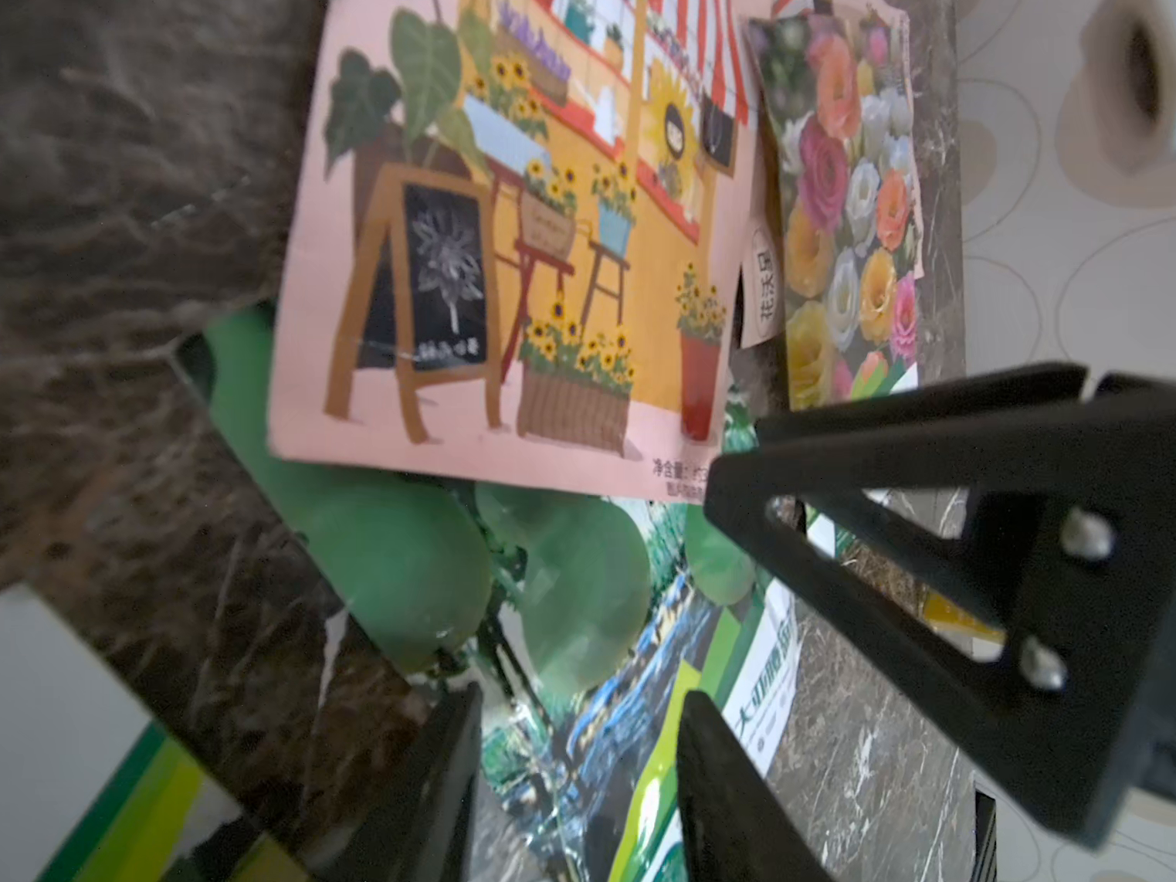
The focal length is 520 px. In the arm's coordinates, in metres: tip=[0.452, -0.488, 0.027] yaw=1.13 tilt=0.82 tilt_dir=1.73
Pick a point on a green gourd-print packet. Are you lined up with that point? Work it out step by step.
Green gourd-print packet: pixel (558, 591)
Spot straight below the gripper: (527, 688)
Offset right in the picture ≈ 0.008 m
Offset up in the picture ≈ 0.017 m
Picture right, in the arm's axes = (cos(yaw), sin(yaw)) = (cos(1.13), sin(1.13)) = (0.427, 0.904)
Picture up, in the arm's axes = (-sin(yaw), cos(yaw)) = (-0.904, 0.427)
Move = offset right · picture right + offset up · picture up = 0.008 · (0.427, 0.904) + 0.017 · (-0.904, 0.427) = (-0.012, 0.014) m
Goal = tip + move = (0.452, -0.488) + (-0.012, 0.014) = (0.440, -0.474) m
Distance to move = √((-0.012)² + 0.014²) = 0.018 m
Lined up (within 0.02 m)? 0.018 < 0.02, so yes
